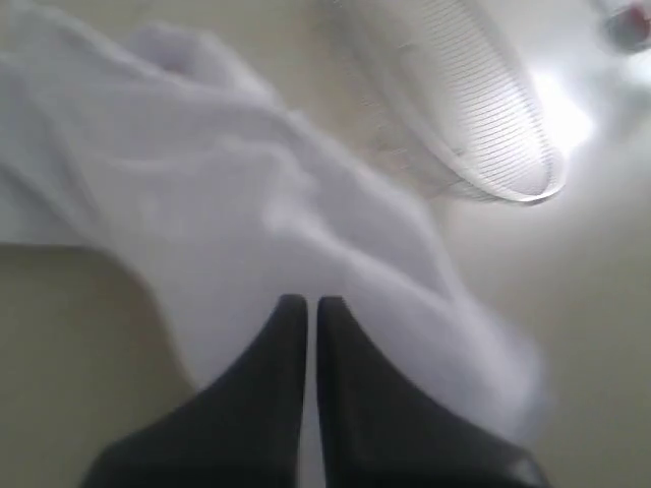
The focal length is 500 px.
How much distance separates the camera from the point at (598, 210)? Roughly is fine.

~51 centimeters.

If I'm looking through this camera, how far away is the point at (462, 226)? Roughly is fine.

~40 centimeters.

From the camera, how far is the point at (555, 270)? Roughly is fine.

~43 centimeters.

Which is further into the scene, the point at (41, 169) or the point at (293, 105)?

The point at (293, 105).

Which has the lower depth value, the point at (472, 293) or the point at (569, 164)?

The point at (472, 293).

What is the Euclidean distance between the point at (472, 293) and the point at (293, 105)? Roughly is fine.

~19 centimeters.

